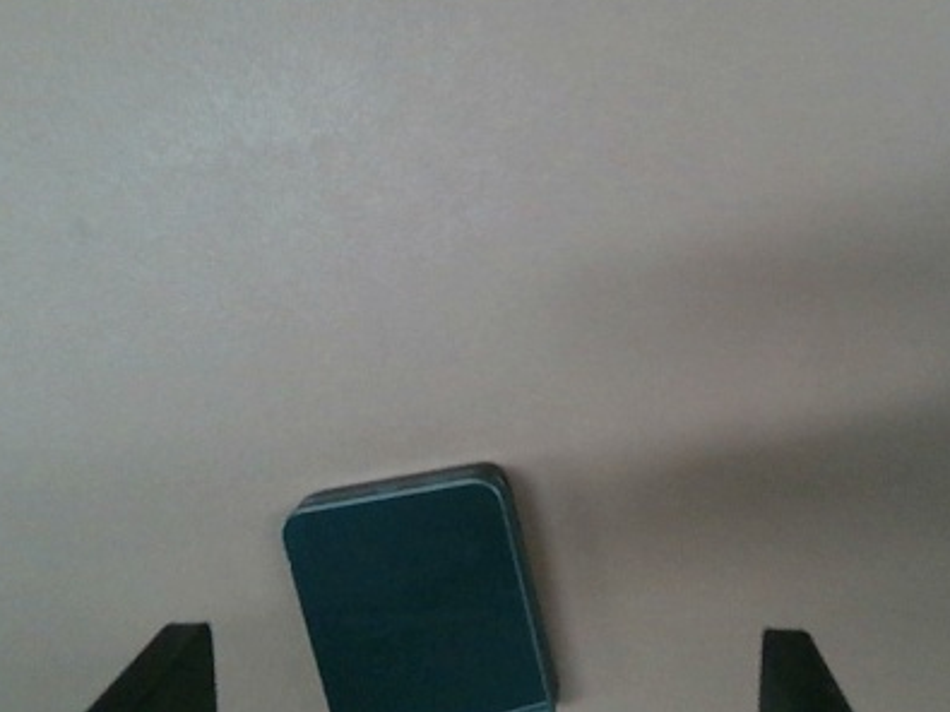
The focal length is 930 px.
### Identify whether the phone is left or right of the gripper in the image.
My answer: left.

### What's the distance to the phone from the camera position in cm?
I'd estimate 29.0 centimetres.

